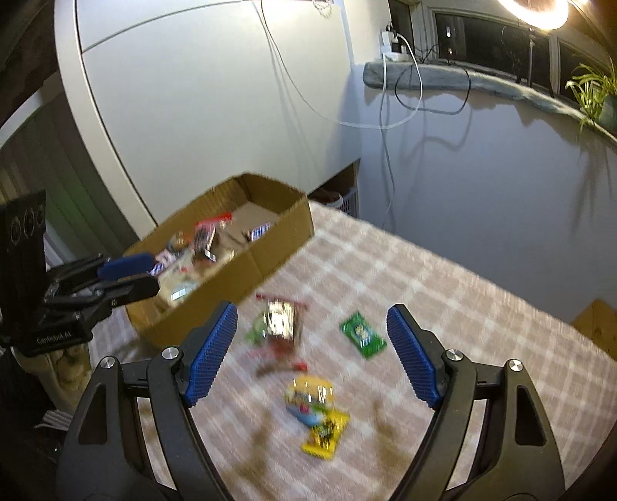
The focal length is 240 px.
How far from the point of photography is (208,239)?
0.259 meters

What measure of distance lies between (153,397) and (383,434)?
7.28 inches

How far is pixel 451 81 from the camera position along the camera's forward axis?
0.388m

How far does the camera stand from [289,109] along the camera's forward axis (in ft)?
1.579

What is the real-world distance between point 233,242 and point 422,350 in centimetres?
30.8

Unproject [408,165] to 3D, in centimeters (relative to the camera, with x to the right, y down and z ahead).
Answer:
(29.7, -23.5, 64.9)

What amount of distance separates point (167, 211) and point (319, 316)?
1.087 ft

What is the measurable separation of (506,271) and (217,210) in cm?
81.3

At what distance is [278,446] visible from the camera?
0.148m

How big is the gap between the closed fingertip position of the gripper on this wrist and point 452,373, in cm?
8.3

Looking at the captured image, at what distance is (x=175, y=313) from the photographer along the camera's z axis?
0.199m

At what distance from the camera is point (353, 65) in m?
0.537

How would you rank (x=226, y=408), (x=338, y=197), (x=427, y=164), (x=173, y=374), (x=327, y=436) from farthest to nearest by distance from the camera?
(x=338, y=197), (x=427, y=164), (x=226, y=408), (x=327, y=436), (x=173, y=374)

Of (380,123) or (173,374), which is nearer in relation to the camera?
(173,374)

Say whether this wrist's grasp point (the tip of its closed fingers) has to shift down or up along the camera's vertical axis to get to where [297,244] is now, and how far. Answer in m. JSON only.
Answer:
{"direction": "up", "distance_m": 0.036}

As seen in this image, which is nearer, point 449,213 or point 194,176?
point 194,176

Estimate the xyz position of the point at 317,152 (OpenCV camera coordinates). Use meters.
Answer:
(0.021, -0.246, 0.609)

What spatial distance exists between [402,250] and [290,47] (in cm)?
48.5

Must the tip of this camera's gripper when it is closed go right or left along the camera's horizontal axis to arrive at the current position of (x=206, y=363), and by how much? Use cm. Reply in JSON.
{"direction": "left", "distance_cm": 4.0}

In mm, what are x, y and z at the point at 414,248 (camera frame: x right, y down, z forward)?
(133, 6, 283)

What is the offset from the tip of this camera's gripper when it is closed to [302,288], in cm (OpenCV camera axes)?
(-1.0, 1.5, 14.2)

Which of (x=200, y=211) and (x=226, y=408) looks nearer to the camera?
(x=226, y=408)

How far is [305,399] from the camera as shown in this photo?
16.7 cm

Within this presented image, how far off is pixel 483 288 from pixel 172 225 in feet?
1.441

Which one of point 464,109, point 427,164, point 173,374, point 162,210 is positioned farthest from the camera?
point 427,164

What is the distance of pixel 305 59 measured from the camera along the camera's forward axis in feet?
1.432

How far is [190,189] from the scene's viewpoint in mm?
397
